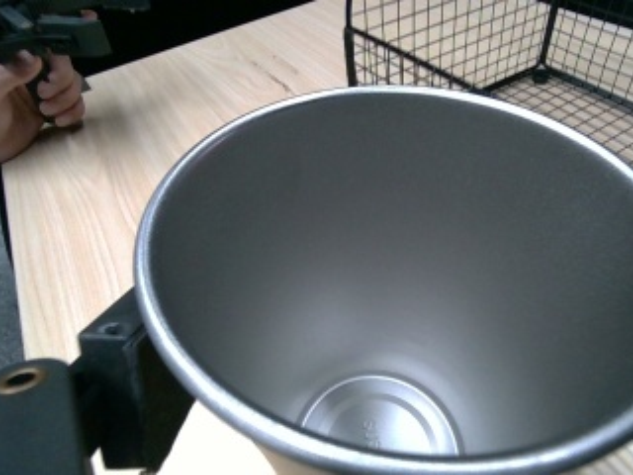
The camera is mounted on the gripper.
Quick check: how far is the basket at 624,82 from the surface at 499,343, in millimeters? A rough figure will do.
377 mm

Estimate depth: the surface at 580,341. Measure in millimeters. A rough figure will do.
76 mm

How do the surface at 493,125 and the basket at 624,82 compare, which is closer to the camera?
the surface at 493,125

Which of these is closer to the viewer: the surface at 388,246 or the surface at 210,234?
the surface at 210,234

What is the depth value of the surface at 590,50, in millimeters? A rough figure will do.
402 mm

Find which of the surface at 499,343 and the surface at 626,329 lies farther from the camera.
the surface at 499,343

